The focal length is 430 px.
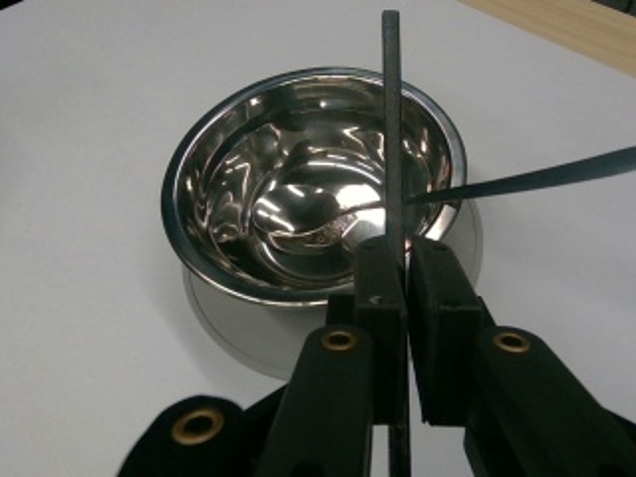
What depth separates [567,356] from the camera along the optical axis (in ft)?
0.601

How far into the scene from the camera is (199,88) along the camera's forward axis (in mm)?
321

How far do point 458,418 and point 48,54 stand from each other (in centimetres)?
42.5

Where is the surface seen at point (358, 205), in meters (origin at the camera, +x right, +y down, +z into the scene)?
(0.022, -0.018, 0.232)

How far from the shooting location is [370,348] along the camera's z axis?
0.067 meters

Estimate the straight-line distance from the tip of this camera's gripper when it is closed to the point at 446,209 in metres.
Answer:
0.073

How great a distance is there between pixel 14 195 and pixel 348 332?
11.70 inches

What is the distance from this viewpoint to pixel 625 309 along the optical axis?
18.9cm

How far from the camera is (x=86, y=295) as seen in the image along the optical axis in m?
0.242

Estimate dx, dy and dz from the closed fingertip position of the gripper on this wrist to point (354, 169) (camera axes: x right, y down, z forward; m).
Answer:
(0.002, -0.045, 0.130)

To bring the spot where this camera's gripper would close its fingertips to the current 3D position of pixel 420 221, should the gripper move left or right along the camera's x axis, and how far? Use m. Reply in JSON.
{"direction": "right", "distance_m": 0.026}

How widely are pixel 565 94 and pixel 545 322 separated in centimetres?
16.3

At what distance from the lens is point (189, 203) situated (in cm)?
20.5

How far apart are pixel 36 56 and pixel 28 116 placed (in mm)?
75

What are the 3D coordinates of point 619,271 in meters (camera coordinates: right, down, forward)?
(0.148, 0.016, 0.199)

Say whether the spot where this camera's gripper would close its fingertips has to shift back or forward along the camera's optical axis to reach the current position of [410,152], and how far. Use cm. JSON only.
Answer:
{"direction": "forward", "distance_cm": 10.7}

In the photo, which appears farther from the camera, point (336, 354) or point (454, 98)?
point (454, 98)

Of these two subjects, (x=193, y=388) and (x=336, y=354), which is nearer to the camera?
(x=336, y=354)

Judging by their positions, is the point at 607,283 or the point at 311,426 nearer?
the point at 311,426

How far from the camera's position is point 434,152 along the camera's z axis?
0.661 feet

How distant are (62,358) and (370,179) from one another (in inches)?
7.09

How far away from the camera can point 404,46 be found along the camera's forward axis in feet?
1.033

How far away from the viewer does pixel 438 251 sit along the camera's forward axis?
0.306 ft

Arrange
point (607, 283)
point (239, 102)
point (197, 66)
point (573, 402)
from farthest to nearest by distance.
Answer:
point (197, 66), point (239, 102), point (607, 283), point (573, 402)

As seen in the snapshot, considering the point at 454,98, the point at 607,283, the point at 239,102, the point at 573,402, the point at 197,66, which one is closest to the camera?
the point at 573,402

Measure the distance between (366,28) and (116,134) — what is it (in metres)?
0.198

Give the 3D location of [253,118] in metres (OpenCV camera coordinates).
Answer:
(-0.034, -0.064, 0.234)
